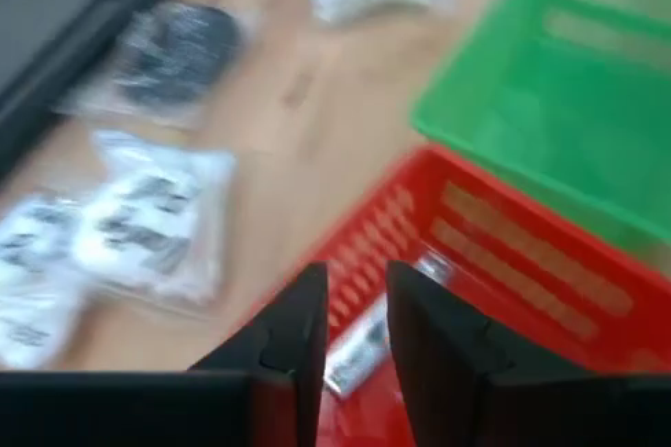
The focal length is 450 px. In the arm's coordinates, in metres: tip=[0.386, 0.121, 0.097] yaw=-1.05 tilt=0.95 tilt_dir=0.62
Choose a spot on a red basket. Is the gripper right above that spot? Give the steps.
Red basket: at (543, 277)
Where the gripper would land: (381, 377)
Error right in the image ≈ 0.068 m
Error up in the image ≈ 0.029 m
Image right, in the arm's axes = (cos(yaw), sin(yaw)) = (cos(-1.05), sin(-1.05)) = (0.498, -0.867)
Image up, in the arm's axes = (-sin(yaw), cos(yaw)) = (0.867, 0.498)
Move = error right × image right + error up × image up = 0.068 × (0.498, -0.867) + 0.029 × (0.867, 0.498) = (0.059, -0.045) m
Goal = tip + move = (0.386, 0.121) + (0.059, -0.045) = (0.445, 0.076) m
Length of the move = √(0.059² + (-0.045)²) = 0.074 m
Lined up (within 0.02 m)? 0.074 ≥ 0.02, so no
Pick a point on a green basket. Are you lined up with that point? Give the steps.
Green basket: at (591, 94)
Where the gripper would land: (381, 377)
Error right in the image ≈ 0.132 m
Error up in the image ≈ 0.147 m
Image right, in the arm's axes = (cos(yaw), sin(yaw)) = (cos(-1.05), sin(-1.05)) = (0.498, -0.867)
Image up, in the arm's axes = (-sin(yaw), cos(yaw)) = (0.867, 0.498)
Move = error right × image right + error up × image up = 0.132 × (0.498, -0.867) + 0.147 × (0.867, 0.498) = (0.193, -0.041) m
Goal = tip + move = (0.386, 0.121) + (0.193, -0.041) = (0.579, 0.080) m
Length of the move = √(0.193² + (-0.041)²) = 0.197 m
Lined up (within 0.02 m)? 0.197 ≥ 0.02, so no
